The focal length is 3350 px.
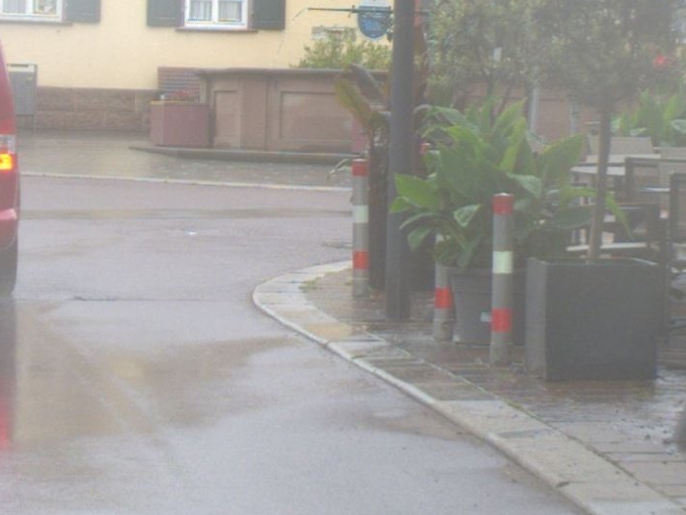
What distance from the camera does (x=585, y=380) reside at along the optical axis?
14676mm

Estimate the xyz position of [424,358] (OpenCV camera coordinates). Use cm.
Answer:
(38, 47, 1585)

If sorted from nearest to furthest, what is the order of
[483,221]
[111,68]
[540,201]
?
[540,201] → [483,221] → [111,68]

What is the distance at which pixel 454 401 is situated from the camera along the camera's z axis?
14.0 m

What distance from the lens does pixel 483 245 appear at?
16.6 metres

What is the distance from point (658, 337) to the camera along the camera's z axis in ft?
48.2

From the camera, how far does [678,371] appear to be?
14771mm

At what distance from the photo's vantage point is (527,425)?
43.3 ft

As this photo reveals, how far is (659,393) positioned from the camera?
14.4m

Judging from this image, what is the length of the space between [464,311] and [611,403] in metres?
2.34

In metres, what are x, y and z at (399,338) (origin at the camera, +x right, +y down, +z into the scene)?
(0.29, 0.41, 17.36)

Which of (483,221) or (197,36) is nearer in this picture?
(483,221)

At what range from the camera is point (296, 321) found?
18263 millimetres

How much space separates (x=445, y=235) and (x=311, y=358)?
92 cm

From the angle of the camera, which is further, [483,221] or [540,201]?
[483,221]

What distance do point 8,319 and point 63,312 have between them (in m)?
0.42

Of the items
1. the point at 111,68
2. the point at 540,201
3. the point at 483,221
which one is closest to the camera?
the point at 540,201

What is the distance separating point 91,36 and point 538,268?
32.2 meters

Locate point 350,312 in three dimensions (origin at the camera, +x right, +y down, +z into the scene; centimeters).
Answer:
(4, 30, 1812)

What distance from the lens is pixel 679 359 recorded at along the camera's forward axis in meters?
14.8

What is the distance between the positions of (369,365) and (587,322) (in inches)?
57.1

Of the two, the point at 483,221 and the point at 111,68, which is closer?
the point at 483,221

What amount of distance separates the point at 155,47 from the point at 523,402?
33.6 meters
